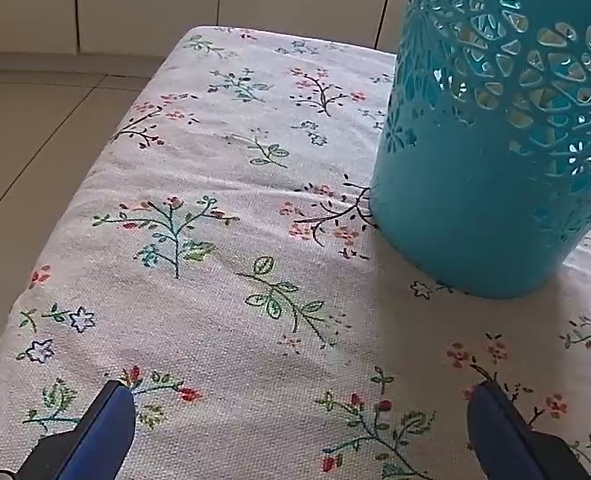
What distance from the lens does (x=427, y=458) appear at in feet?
0.45

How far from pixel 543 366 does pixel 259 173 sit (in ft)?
0.50

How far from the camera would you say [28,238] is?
2.456 ft

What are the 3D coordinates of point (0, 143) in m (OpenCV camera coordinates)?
(-0.666, -0.224, 0.922)

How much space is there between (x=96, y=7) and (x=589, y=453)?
4.082ft

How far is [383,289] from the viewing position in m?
0.19

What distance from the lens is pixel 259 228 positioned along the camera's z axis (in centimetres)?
19.8

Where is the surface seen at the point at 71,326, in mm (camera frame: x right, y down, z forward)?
(-76, 29, 148)

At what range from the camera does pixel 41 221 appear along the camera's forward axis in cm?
78.1

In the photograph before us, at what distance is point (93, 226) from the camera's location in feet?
0.60

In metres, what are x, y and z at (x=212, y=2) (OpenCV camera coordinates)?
(-0.191, -0.550, 1.004)

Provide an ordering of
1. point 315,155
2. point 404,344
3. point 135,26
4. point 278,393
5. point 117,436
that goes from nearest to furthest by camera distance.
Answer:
point 117,436 → point 278,393 → point 404,344 → point 315,155 → point 135,26

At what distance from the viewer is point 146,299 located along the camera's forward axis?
0.16 m

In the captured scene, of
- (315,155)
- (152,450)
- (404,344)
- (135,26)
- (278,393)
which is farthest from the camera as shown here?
(135,26)

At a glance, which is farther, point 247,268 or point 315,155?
point 315,155

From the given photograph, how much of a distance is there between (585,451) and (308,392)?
108mm

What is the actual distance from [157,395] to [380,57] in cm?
30.9

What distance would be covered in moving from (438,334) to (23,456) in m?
0.15

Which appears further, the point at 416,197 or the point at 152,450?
the point at 416,197

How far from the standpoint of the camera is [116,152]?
0.720ft

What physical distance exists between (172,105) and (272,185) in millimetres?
84

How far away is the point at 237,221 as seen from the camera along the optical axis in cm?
19.9

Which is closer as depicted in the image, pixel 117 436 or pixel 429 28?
pixel 117 436
